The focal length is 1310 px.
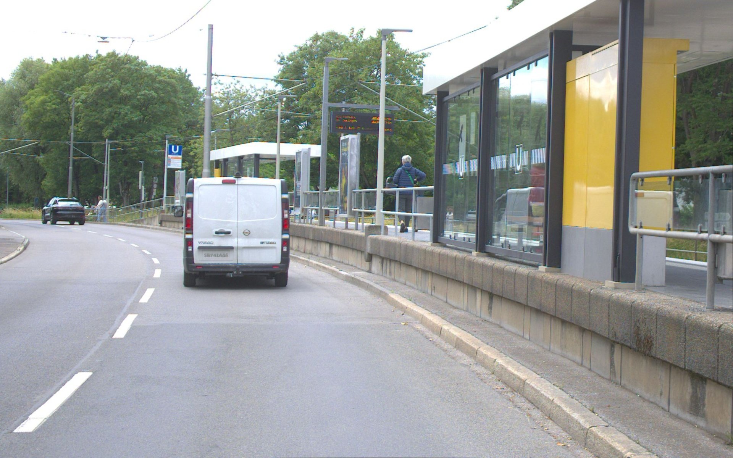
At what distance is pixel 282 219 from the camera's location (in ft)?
72.6

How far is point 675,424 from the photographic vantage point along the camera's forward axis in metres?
8.45

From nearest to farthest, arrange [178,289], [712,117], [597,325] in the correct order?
[597,325]
[178,289]
[712,117]

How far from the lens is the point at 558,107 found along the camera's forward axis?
12.7m

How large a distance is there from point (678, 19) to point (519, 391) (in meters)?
3.45

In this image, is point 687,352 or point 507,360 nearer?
point 687,352

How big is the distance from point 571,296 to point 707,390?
11.0ft

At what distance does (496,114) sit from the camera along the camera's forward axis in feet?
53.0

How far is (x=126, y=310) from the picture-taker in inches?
729

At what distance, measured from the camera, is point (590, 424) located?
28.0 feet

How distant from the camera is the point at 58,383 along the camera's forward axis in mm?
11162

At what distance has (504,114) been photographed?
16118 mm

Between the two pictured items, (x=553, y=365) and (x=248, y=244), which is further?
(x=248, y=244)

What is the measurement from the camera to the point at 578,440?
28.4 ft

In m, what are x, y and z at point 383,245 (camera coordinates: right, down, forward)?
(0.38, 0.40, 24.92)

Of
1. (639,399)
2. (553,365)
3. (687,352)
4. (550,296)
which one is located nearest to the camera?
(687,352)

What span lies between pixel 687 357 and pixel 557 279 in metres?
3.99

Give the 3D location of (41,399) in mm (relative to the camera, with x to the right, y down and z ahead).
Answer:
(-2550, 1370, 10328)

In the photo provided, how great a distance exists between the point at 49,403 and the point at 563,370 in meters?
4.23

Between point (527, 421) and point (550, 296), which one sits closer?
point (527, 421)

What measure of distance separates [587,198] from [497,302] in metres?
3.53

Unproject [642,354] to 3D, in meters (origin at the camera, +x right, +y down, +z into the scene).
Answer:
(1.94, 0.90, 9.11)

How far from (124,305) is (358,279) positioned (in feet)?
21.7
